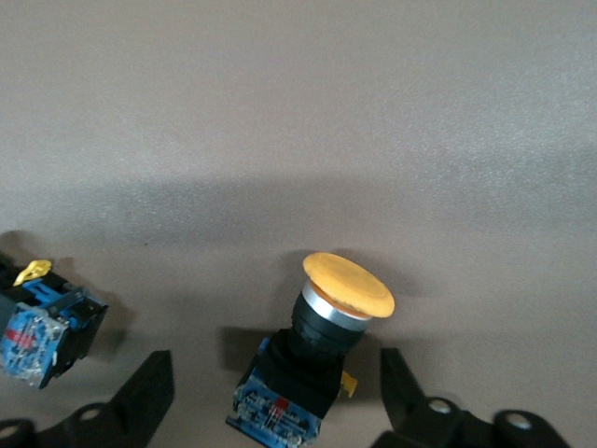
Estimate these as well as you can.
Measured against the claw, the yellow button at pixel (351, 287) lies right.
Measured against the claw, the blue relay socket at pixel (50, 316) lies left.
